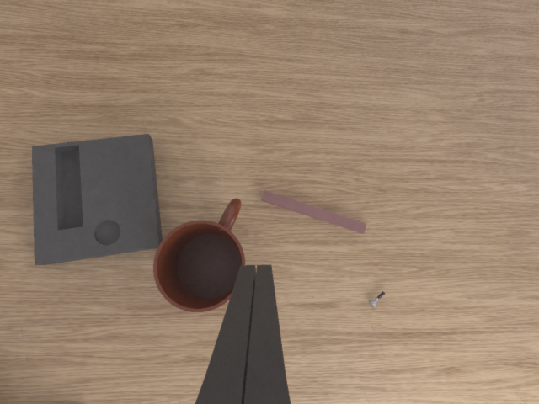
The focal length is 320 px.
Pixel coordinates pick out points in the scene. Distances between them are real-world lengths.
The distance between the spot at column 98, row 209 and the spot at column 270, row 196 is 20 centimeters.
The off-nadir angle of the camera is 13 degrees.
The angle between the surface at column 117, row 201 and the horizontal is 0 degrees.
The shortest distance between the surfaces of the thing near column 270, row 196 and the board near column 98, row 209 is 12 centimeters.
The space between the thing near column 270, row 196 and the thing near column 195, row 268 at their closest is 4 centimeters.
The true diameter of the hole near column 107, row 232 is 3 centimeters.
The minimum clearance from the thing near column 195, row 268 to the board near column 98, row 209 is 2 centimeters.
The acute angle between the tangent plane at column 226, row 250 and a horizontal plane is 0 degrees.
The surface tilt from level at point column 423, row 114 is 0 degrees.
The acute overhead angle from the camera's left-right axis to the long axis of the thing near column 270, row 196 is 18 degrees.
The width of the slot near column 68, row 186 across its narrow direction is 3 centimeters.
